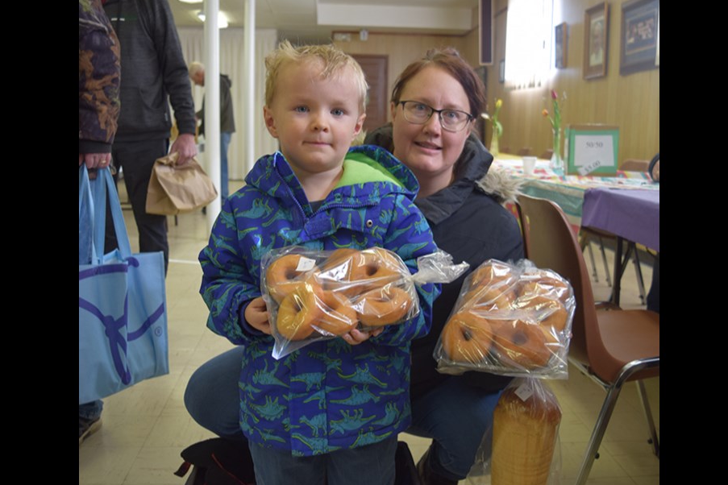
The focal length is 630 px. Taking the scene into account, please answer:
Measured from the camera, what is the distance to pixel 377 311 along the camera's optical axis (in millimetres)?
965

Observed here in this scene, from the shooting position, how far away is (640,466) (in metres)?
1.95

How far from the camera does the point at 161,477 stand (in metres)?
1.88

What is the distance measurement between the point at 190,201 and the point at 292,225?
5.71ft

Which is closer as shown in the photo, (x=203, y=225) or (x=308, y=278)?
(x=308, y=278)

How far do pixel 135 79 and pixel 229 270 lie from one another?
5.75 feet

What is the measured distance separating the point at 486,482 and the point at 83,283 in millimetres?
1092

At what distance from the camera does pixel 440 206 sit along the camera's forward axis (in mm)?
1443

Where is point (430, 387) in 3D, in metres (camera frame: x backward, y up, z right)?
(-1.46, -0.34, 0.15)

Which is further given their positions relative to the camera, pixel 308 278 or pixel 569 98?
pixel 569 98

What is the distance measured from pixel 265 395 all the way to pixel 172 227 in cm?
552

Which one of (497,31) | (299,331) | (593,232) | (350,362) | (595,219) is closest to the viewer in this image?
(299,331)

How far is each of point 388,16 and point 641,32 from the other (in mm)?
5982

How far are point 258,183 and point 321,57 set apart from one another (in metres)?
0.26

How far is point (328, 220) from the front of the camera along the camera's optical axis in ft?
3.68

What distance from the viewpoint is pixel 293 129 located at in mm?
1137

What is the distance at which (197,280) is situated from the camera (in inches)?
166

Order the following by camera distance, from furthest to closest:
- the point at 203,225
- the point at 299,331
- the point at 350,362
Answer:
the point at 203,225 → the point at 350,362 → the point at 299,331

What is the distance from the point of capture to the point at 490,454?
4.26 ft

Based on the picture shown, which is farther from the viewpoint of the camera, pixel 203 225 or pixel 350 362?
pixel 203 225

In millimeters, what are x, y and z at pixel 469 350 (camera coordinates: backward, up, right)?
(-1066, -185, 180)

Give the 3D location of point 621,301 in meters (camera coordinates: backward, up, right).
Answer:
(-3.75, -0.36, 1.55)

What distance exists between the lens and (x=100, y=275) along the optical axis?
1641mm
